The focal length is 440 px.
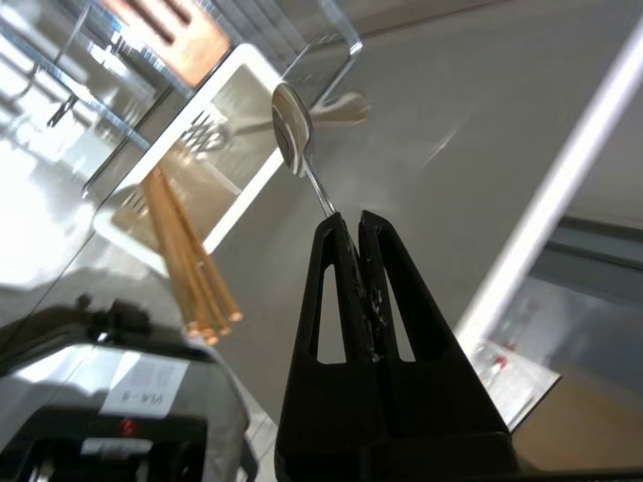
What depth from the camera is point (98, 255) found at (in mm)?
829

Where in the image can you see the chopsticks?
(188, 267)

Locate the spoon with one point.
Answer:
(290, 130)

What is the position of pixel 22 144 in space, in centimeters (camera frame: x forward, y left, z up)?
(74.1, 51.7, 16.7)

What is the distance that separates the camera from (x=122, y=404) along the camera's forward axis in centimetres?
62.9

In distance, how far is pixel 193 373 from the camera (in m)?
0.682

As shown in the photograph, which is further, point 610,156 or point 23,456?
point 23,456

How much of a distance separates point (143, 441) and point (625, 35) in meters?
0.749

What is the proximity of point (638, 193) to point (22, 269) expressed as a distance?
93.6 cm

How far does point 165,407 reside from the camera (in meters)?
0.667

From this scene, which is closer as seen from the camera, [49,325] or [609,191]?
[609,191]

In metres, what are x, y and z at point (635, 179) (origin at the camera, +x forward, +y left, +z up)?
(0.482, -0.352, 0.070)

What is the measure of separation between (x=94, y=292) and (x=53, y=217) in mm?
155

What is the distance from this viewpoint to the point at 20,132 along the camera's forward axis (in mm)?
735

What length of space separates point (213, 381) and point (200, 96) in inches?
21.36

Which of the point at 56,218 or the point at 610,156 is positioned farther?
the point at 56,218

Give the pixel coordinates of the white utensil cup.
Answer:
(229, 106)

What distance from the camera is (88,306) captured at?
809 mm

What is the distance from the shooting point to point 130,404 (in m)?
0.637

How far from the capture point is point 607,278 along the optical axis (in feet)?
1.857
